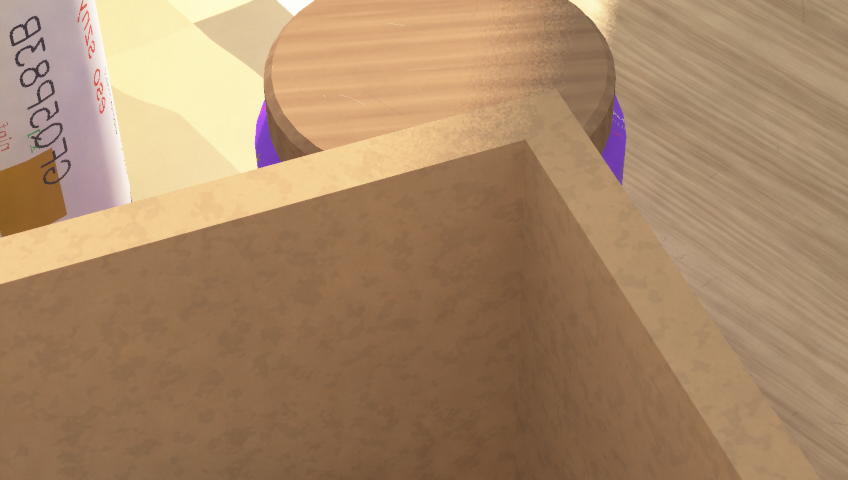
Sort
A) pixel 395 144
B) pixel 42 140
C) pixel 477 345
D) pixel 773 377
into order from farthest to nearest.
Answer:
pixel 773 377
pixel 42 140
pixel 477 345
pixel 395 144

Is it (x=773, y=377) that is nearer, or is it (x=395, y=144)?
(x=395, y=144)

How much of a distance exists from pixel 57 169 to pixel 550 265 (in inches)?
6.75

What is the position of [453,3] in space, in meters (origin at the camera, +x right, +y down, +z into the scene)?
(0.007, -0.057, 0.423)

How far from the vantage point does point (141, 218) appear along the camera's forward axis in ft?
1.018

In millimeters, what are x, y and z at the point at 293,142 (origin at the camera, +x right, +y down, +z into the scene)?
(-29, -22, 391)

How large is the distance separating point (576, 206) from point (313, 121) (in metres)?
0.100

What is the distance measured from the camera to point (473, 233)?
335 mm

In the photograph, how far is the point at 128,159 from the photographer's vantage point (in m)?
0.572

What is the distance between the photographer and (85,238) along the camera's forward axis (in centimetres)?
30.7

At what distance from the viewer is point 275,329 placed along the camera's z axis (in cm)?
33.3

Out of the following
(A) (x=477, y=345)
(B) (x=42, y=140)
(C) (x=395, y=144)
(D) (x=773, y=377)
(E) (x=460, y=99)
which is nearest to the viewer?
(C) (x=395, y=144)

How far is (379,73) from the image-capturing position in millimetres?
405

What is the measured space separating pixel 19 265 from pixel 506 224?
0.302 ft

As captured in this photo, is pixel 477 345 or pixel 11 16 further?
pixel 11 16

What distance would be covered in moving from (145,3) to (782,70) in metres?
0.225

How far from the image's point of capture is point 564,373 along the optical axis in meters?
0.339

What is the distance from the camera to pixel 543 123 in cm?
32.6

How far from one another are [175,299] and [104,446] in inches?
1.52

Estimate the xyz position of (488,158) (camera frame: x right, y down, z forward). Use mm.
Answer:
(12, -15, 323)

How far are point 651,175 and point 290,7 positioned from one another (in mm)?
1432

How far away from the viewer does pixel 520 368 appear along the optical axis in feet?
1.204
